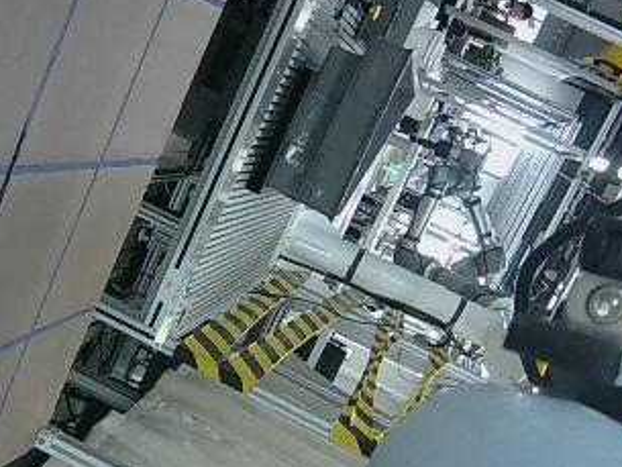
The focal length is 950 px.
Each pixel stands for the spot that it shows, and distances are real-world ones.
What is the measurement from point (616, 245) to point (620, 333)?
0.029 metres

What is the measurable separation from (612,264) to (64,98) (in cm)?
85.0

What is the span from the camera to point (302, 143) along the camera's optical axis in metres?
2.285

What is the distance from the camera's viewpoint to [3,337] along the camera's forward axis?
1.130m

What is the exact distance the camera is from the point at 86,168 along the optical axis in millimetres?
1138

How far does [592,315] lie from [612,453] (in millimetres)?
62

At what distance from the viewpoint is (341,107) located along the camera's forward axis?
2312 millimetres

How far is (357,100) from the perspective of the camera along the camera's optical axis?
2.303 m

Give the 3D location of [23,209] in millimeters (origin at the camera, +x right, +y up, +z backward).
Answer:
(-306, 26, -1010)

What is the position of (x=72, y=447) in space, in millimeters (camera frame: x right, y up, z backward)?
(-427, -382, -1660)

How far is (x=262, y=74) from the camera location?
6.552 feet

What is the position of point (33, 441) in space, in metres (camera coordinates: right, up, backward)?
(-0.446, -0.334, -1.491)

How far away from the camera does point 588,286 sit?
21.0 cm

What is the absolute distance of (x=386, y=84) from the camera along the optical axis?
2.290 metres

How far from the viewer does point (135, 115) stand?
4.001ft
